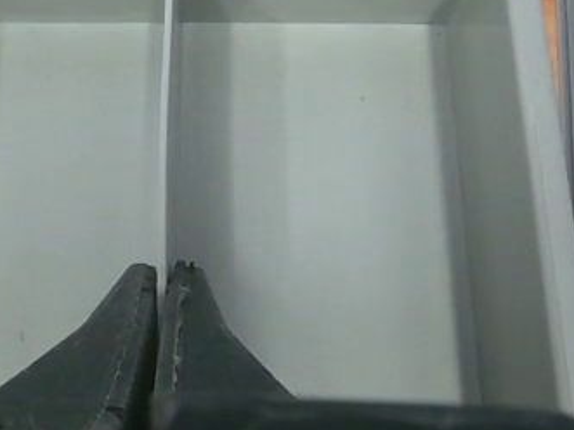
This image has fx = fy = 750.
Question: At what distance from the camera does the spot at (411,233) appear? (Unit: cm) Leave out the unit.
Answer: 16.7

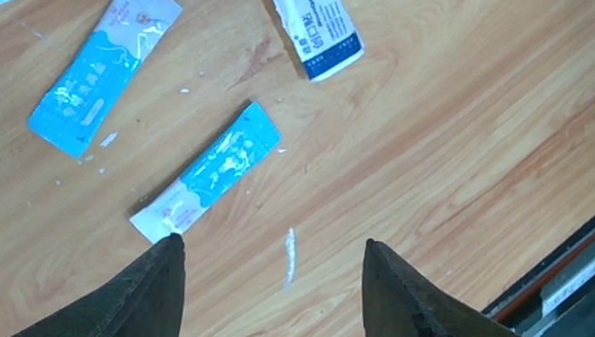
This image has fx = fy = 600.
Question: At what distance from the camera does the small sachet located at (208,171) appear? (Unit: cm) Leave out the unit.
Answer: 26.6

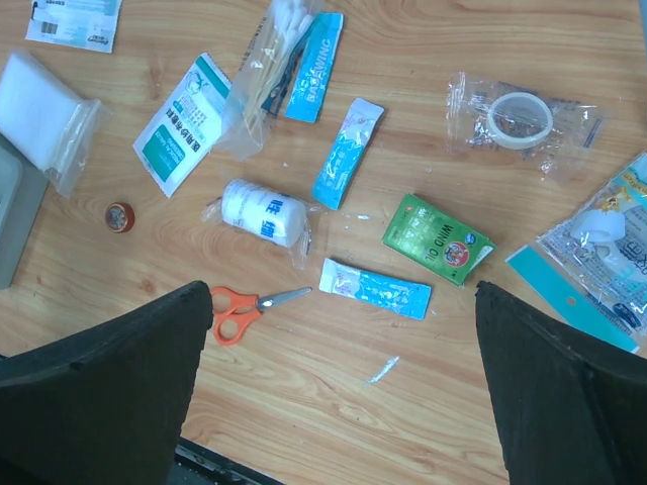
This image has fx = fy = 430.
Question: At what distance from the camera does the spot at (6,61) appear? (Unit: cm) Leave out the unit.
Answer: 42.9

